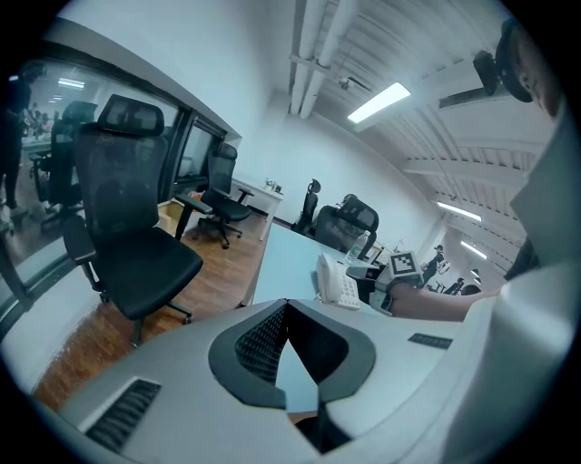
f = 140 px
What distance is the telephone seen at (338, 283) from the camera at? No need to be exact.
0.5 m.
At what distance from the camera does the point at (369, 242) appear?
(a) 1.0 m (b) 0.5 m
(a)
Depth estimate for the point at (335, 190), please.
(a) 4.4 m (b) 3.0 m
(b)
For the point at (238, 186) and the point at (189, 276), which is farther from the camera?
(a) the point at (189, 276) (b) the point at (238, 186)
(b)
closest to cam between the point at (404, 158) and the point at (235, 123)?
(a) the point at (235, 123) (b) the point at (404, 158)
(a)
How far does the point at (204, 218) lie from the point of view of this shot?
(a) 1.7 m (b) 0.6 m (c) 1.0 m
(a)
